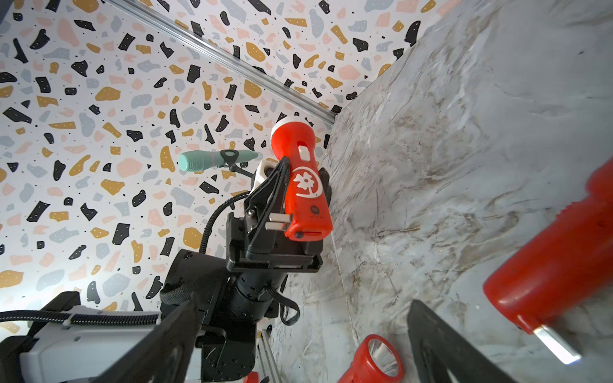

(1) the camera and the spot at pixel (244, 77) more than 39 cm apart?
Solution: yep
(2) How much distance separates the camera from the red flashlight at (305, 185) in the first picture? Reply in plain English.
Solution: Approximately 17.9 cm.
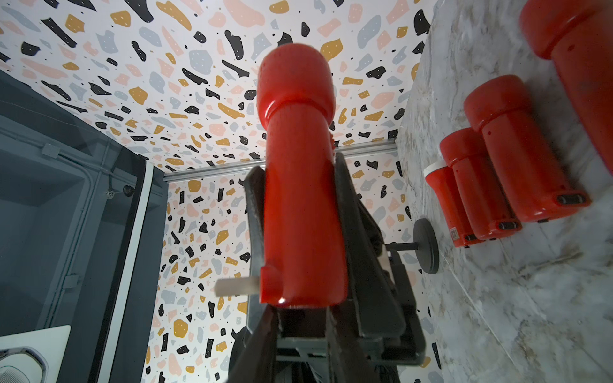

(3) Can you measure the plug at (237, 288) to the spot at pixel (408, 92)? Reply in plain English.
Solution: Looks like 63.0 cm.
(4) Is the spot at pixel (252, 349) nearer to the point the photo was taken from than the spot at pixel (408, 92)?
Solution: yep
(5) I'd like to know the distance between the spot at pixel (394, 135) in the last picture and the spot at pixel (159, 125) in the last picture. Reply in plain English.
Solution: That's roughly 76.1 cm.
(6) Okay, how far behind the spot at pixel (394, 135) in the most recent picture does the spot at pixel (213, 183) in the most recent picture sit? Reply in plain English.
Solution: Just about 17.0 cm.
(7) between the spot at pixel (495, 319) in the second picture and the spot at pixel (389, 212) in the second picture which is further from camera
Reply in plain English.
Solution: The farther one is the spot at pixel (389, 212) in the second picture.
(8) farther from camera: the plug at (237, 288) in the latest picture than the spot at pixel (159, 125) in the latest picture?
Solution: nope
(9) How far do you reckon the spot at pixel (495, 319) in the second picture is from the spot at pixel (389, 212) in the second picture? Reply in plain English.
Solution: They're about 43.7 cm apart.
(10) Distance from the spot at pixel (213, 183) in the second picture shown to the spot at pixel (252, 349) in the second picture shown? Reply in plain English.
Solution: They're about 90.7 cm apart.
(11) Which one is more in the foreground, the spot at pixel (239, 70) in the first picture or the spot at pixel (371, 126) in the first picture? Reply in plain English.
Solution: It's the spot at pixel (371, 126) in the first picture.
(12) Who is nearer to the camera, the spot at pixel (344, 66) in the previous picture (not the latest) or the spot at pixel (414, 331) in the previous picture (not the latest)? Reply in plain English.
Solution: The spot at pixel (414, 331) in the previous picture (not the latest), I think.
